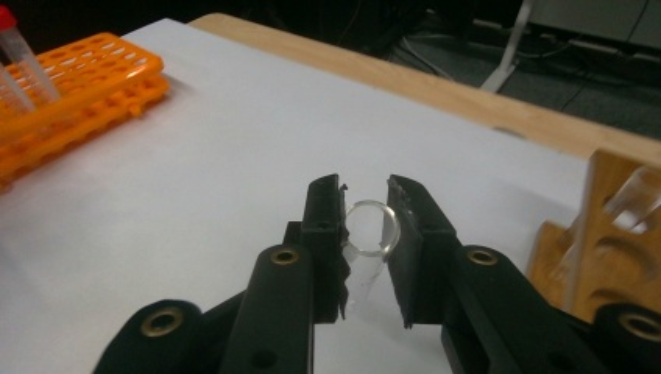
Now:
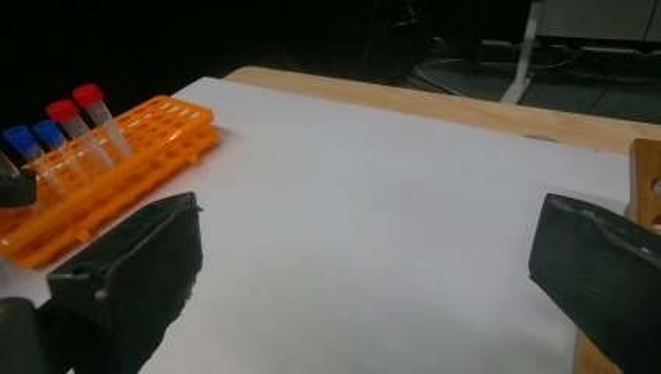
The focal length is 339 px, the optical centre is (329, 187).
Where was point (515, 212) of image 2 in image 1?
[468, 208]
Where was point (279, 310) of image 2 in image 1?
[204, 290]
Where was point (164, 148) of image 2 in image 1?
[100, 95]
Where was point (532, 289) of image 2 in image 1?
hidden
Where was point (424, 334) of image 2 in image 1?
[353, 329]
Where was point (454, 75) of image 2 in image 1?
[441, 52]
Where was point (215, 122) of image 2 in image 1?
[168, 71]
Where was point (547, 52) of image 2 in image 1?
[536, 40]
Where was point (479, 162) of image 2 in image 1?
[441, 151]
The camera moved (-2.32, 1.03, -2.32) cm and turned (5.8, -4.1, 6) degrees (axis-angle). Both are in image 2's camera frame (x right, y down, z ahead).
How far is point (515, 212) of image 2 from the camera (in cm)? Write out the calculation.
Same point in image 1: (468, 208)
Lens distortion: small
With the camera's turn undone = (468, 208) rotated by (-5.8, 4.1, -6) degrees = (502, 227)
Disparity in y = 227 - 212 = 15 px
Pixels from centre = 227 - 187 = 40 px
Depth = (focal length * move down - pixels from centre * move ahead) / disparity = (339 * 1.03 - 40 * (-2.32)) / 15 = (349.17 - (-92.8)) / 15 = 441.97 / 15 = 29.5 cm
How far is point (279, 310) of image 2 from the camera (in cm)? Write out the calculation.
Same point in image 1: (204, 290)
Lens distortion: small
With the camera's turn undone = (204, 290) rotated by (-5.8, 4.1, -6) degrees = (240, 338)
Disparity in x = 240 - 279 = -39 px
Pixels from centre = 240 - 329 = -89 px
Depth = (focal length * move right - pixels from centre * move ahead) / disparity = (339 * (-2.32) - (-89) * (-2.32)) / (-39) = (-786.48 - 206.48) / (-39) = -992.96 / (-39) = 25.5 cm
